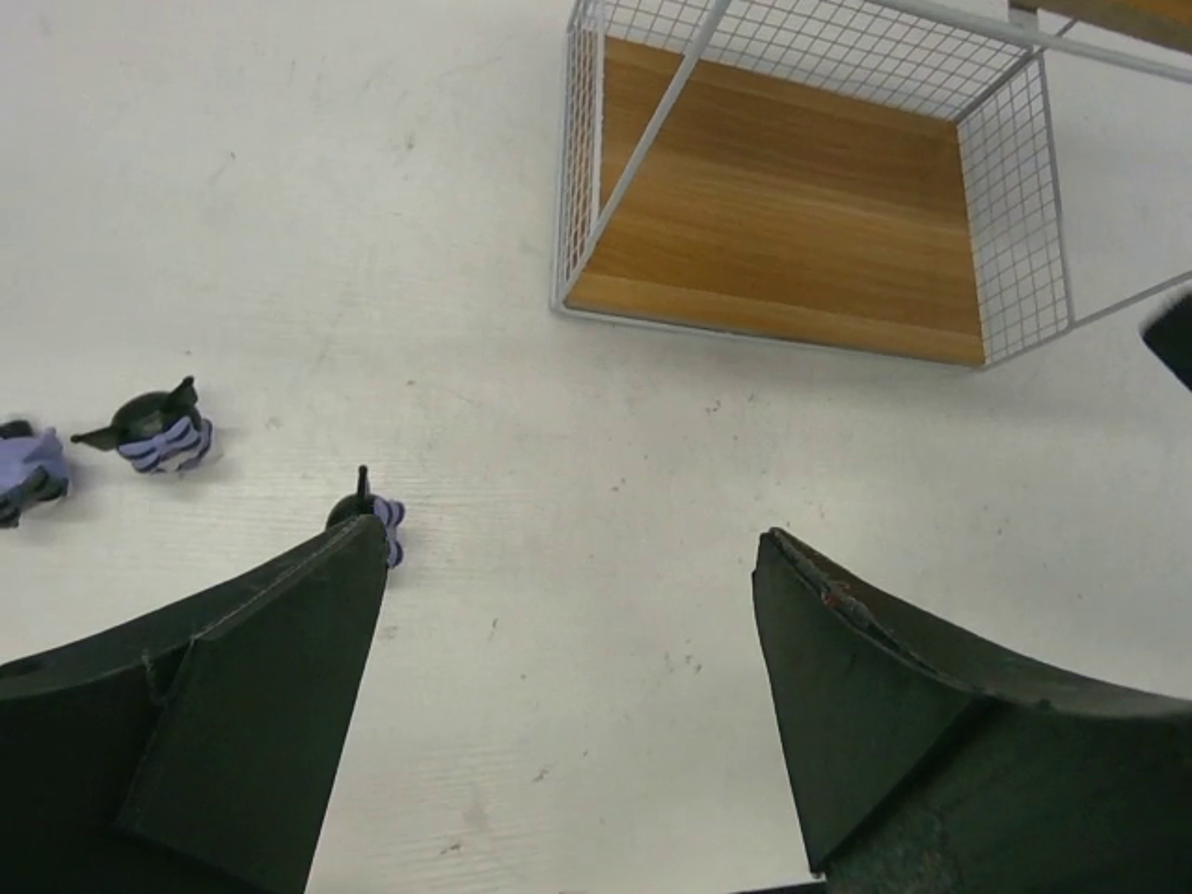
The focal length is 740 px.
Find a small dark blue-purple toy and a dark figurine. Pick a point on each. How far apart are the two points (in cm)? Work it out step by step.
Small dark blue-purple toy: pixel (159, 433), depth ~ 30.9 cm
Dark figurine: pixel (34, 475), depth ~ 29.9 cm
Difference in the image plane ~ 4.9 cm
Depth difference = 30.9 - 29.9 = 1.0 cm
Total distance = sqrt(difference in the image plane**2 + depth difference**2) = sqrt(4.9**2 + 1.0**2) = 5.0 cm
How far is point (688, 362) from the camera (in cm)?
43.8
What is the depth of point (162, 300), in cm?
36.3
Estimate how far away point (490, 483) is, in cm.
39.0
